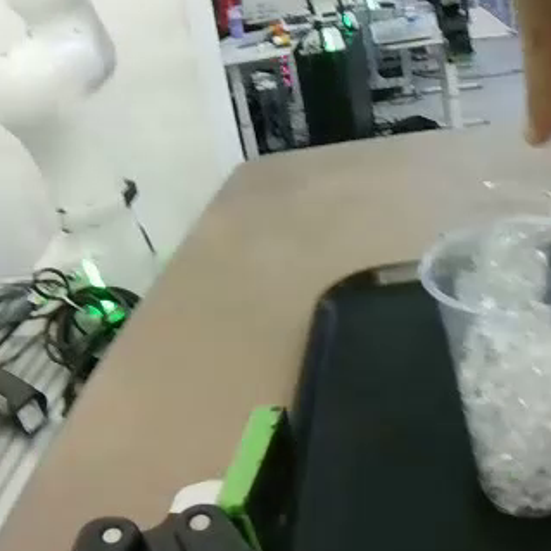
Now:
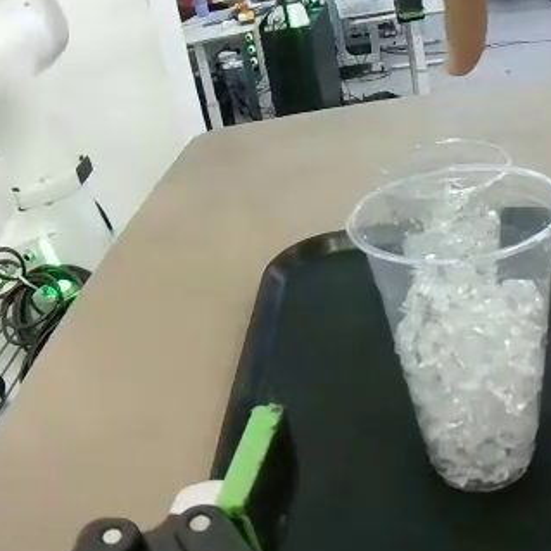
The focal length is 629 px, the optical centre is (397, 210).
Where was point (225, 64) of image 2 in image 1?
[259, 85]
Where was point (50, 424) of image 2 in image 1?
[107, 445]
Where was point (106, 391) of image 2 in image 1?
[161, 414]
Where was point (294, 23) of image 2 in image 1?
[330, 47]
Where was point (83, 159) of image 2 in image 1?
[130, 184]
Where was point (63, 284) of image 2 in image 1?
[106, 305]
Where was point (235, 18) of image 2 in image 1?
[270, 40]
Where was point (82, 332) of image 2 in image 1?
[134, 356]
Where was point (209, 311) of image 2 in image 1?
[262, 339]
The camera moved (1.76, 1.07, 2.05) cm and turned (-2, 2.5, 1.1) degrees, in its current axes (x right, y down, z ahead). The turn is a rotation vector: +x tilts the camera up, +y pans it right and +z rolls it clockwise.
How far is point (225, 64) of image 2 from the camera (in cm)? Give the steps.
Same point in image 1: (259, 85)
Lens distortion: too large to triangulate
Depth by eye: about 352.6 cm
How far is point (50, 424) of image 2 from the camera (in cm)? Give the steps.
Same point in image 1: (107, 445)
Lens distortion: too large to triangulate
Depth by eye: about 37.3 cm
